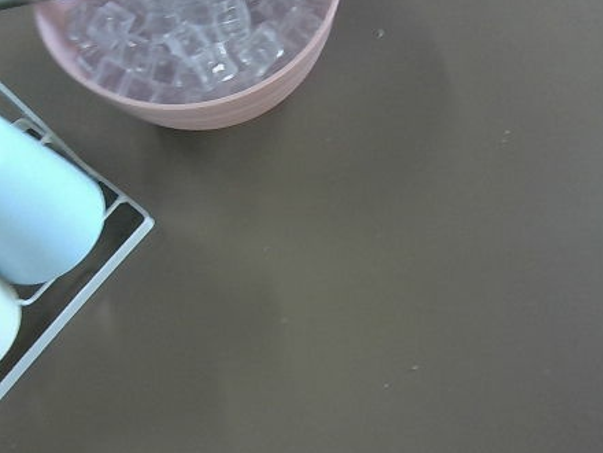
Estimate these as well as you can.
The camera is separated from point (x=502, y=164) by 45 centimetres.
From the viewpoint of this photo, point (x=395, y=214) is 44 centimetres away.
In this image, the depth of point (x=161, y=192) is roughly 46 centimetres.
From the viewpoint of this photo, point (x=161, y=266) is 44 centimetres away.
